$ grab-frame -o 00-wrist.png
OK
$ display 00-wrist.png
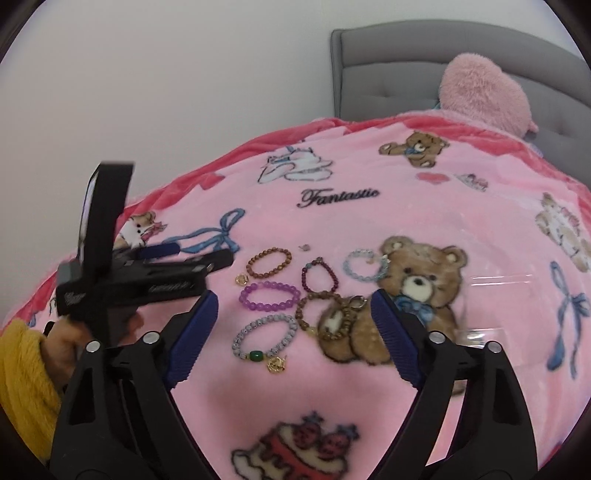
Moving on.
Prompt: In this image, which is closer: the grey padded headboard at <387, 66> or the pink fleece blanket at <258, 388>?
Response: the pink fleece blanket

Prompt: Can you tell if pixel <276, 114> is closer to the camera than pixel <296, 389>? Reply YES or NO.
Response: NO

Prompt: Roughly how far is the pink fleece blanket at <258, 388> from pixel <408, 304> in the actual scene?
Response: Just about 18.9 cm.

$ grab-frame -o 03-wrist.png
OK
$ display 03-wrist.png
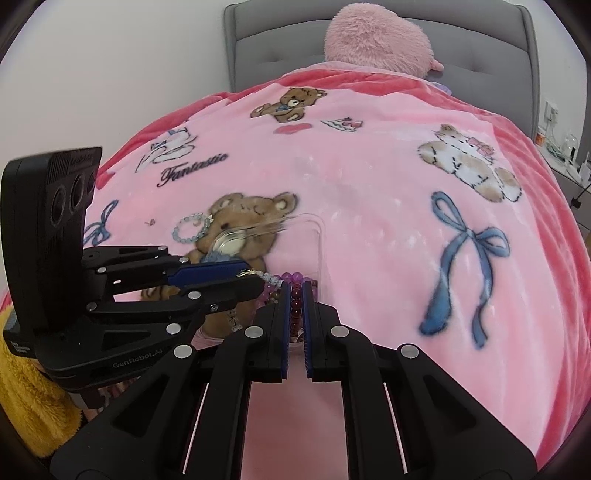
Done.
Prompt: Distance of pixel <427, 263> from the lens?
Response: It's 19.6 cm away.

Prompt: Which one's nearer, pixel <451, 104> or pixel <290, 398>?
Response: Looks like pixel <290, 398>.

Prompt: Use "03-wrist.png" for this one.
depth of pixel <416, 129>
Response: Close to 40.8 cm.

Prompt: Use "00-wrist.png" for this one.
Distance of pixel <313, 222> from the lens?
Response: About 40.4 cm from the camera.

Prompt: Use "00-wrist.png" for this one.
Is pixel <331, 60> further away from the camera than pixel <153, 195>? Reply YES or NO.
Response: YES

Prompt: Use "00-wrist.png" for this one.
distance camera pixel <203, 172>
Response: The camera is 69.4 cm from pixel <203, 172>.

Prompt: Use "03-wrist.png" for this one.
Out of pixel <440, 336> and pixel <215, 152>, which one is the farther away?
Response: Looks like pixel <215, 152>.

